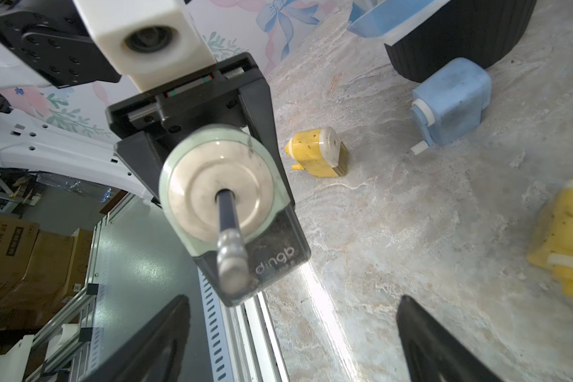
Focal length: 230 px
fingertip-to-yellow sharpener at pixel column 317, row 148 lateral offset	0.026 m to the right
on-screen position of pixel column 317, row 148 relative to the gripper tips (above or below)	above
